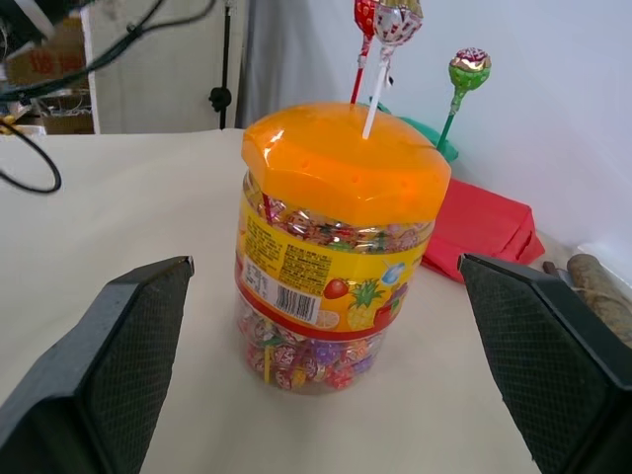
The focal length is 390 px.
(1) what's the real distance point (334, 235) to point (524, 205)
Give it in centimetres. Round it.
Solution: 52
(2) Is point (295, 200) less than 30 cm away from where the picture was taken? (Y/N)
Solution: Y
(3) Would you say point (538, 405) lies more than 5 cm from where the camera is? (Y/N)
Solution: Y
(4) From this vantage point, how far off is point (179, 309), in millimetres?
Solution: 91
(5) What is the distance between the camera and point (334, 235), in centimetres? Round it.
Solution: 23
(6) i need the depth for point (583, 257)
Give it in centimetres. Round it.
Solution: 57
